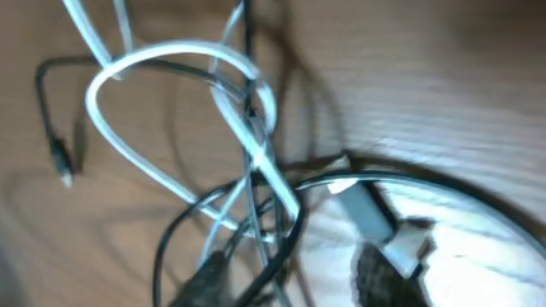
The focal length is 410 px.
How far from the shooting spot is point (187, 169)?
0.23m

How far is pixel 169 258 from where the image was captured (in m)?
0.26

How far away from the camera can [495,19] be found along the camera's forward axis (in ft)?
0.45

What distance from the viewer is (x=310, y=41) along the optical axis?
17.5 cm

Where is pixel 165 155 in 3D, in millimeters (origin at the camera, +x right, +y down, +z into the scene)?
(-61, 1, 237)

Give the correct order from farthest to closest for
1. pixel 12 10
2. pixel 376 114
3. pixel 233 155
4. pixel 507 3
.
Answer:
pixel 12 10 → pixel 233 155 → pixel 376 114 → pixel 507 3

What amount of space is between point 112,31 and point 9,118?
0.14 meters

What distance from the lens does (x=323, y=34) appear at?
17.2cm

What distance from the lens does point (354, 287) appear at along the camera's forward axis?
19.3 centimetres

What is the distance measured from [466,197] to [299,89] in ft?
0.27

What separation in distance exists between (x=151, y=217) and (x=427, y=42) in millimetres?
187

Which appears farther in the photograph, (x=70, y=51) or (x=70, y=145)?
(x=70, y=145)

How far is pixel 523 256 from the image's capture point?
152 mm

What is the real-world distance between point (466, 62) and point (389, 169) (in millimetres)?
51

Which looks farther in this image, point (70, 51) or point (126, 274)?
point (126, 274)

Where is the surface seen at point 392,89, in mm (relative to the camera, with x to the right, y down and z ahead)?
(48, -26, 162)

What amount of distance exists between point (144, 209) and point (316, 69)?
0.479 feet

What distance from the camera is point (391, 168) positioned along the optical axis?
6.70 inches

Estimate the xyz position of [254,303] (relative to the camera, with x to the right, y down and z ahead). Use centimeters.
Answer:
(-1.0, 8.2, 22.7)

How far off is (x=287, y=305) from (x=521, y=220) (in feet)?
0.39

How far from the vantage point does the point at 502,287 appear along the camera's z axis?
15.9cm

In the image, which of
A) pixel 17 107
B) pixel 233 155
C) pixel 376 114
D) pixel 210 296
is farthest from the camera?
pixel 17 107
